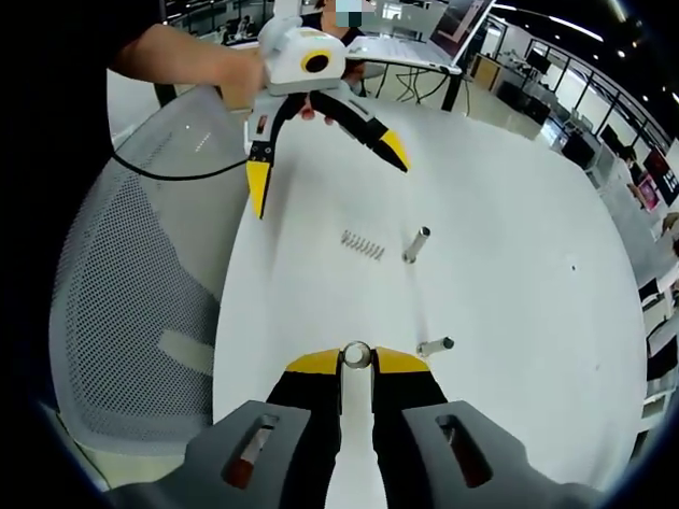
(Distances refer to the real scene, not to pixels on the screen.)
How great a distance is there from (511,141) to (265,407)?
772 mm

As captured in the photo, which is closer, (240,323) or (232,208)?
(240,323)

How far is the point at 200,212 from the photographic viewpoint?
0.24 m

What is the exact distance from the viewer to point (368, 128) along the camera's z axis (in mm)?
210

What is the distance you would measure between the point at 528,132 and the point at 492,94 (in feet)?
5.11

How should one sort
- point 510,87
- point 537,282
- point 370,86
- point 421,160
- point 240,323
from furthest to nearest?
point 510,87
point 370,86
point 421,160
point 537,282
point 240,323

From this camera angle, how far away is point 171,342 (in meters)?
0.18

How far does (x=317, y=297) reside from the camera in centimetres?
23.6

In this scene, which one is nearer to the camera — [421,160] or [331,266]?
[331,266]

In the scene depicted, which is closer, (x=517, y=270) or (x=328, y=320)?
(x=328, y=320)

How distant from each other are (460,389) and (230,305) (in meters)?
0.26

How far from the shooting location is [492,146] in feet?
1.41

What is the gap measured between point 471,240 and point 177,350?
1.286 feet

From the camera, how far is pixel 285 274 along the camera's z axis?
247mm

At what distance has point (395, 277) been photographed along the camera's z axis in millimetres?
251

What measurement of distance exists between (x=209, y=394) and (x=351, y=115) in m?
0.35

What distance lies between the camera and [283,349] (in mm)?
207

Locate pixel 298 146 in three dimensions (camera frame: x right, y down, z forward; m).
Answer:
(-0.073, -0.188, 0.365)

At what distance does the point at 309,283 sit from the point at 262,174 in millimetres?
123

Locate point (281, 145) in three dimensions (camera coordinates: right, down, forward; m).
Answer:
(-0.106, -0.194, 0.367)

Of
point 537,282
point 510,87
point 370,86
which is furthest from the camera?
point 510,87

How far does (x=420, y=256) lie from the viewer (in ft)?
0.87

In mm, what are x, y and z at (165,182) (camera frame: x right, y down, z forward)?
(-196, -79, 190)
